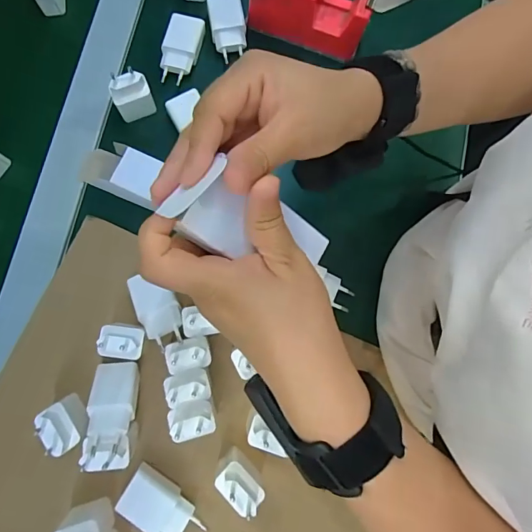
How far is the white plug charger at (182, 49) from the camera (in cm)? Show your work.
Edges: (195, 17), (177, 86)
True size: about 8.2 cm
Apparent size = sqrt((195 - 177)^2 + (86 - 17)^2) = 71 px
Focal length: about 420 px
Depth = focal length * true size / apparent size = 420 * 8.2 / 71 = 48.5 cm
